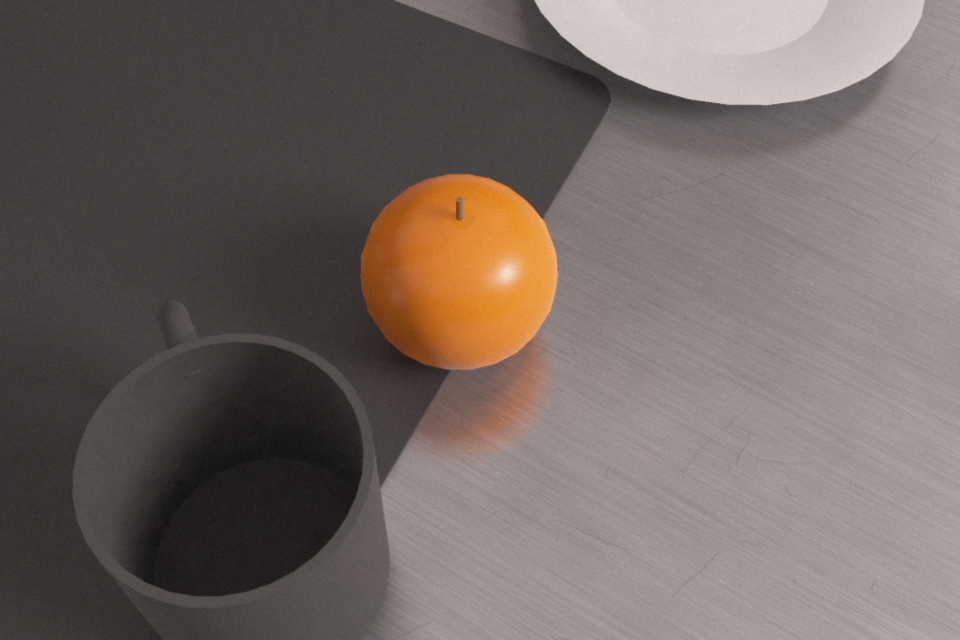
| the spot at (x=317, y=469) to the mug @ (x=236, y=491) straight line | 30 millimeters |
| 3D dist the spot at (x=717, y=6) to the spot at (x=485, y=252) | 229 millimeters |
| the spot at (x=277, y=603) ↔ the spot at (x=285, y=142) distance | 245 millimeters |
| proximity winner the mug @ (x=236, y=491) vs the spot at (x=115, y=421) | the spot at (x=115, y=421) |
